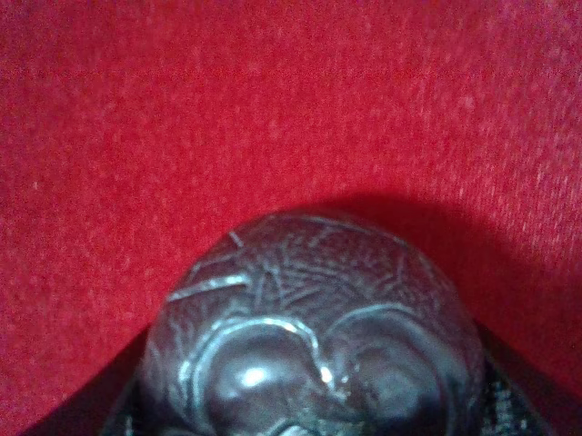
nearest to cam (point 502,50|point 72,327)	Point 502,50
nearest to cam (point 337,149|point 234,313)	Point 234,313
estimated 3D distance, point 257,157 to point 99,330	59 millimetres
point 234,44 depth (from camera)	119 millimetres
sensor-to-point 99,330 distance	139 millimetres
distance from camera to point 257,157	126 millimetres
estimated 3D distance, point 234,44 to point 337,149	32 millimetres
